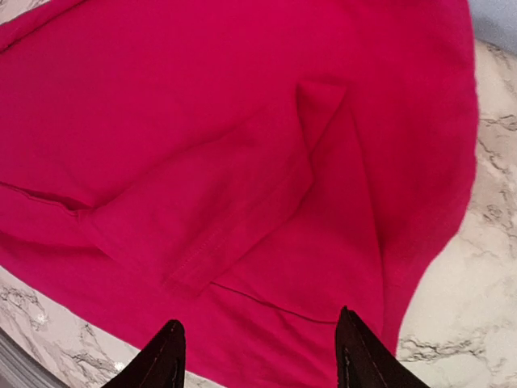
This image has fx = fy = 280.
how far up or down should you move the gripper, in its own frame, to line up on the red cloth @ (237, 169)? Up: 1.4 inches.
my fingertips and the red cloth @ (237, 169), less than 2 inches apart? Nope.
